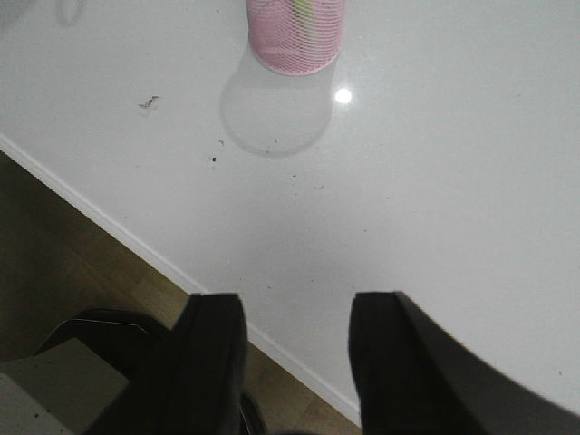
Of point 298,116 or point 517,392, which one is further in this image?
point 298,116

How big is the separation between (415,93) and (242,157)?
151mm

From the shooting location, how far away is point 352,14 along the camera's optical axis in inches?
15.42

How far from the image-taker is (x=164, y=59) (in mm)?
381

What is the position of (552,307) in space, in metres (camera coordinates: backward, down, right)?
(-0.308, 0.069, 0.178)

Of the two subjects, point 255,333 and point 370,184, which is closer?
point 255,333

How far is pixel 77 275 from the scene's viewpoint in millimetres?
1102

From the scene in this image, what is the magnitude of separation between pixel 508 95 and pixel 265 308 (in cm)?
25.8

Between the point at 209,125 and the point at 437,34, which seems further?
the point at 437,34

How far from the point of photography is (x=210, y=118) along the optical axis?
362 millimetres

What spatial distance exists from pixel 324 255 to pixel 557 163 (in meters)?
0.193

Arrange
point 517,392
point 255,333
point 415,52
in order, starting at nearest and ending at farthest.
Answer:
point 517,392 → point 255,333 → point 415,52

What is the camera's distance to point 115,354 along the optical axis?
3.321 ft

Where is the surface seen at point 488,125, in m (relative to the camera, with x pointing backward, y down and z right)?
(-0.354, -0.065, 0.154)

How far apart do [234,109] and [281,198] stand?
0.088 metres

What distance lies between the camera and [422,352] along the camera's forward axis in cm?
8.5

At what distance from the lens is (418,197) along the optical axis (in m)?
0.336

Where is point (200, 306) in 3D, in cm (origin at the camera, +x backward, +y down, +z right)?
(-10.2, 2.3, -2.1)

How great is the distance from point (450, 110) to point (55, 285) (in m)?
1.057

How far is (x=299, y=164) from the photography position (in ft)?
1.138

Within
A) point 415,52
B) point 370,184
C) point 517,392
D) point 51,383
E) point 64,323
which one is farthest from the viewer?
point 64,323

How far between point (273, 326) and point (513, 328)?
0.163m

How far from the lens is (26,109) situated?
36.7 centimetres
